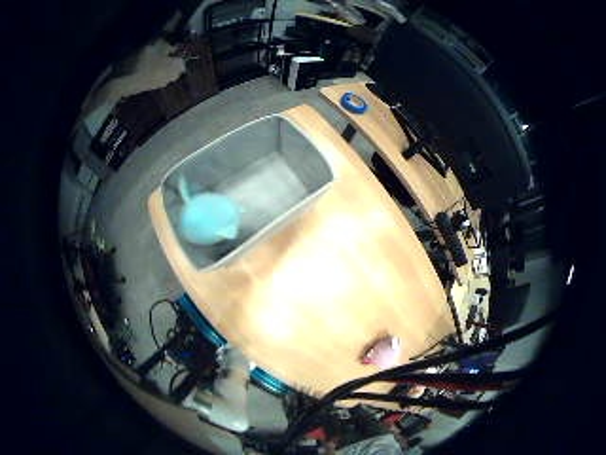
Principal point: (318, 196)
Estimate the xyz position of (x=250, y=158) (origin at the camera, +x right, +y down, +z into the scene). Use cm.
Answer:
(-19.3, -15.0, 38.9)

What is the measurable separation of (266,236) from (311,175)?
7.60 inches

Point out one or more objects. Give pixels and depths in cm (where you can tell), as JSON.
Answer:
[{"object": "table", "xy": [332, 285], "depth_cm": 38.7}, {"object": "small pink toy", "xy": [379, 351]}, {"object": "grey rectangular container", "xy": [309, 165], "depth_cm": 35.7}, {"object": "soft teal plush toy", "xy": [207, 217]}]

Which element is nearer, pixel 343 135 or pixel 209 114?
pixel 343 135

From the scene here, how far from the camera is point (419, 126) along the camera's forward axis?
1.605 ft

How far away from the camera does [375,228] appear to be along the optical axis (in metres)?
0.469

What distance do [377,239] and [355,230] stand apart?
9.5 cm

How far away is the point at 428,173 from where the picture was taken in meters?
0.538

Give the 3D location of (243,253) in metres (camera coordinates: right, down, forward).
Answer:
(-0.160, 0.099, 0.288)

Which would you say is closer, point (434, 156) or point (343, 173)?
point (343, 173)

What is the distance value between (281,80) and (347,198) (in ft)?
7.598

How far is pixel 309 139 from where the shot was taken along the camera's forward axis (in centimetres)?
30.4

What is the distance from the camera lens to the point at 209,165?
0.290m

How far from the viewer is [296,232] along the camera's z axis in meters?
0.405

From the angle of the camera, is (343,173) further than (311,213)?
Yes

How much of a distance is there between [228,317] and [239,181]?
40.2 centimetres

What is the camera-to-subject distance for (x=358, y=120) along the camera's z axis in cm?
50.9

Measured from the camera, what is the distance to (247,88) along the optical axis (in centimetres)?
145.5
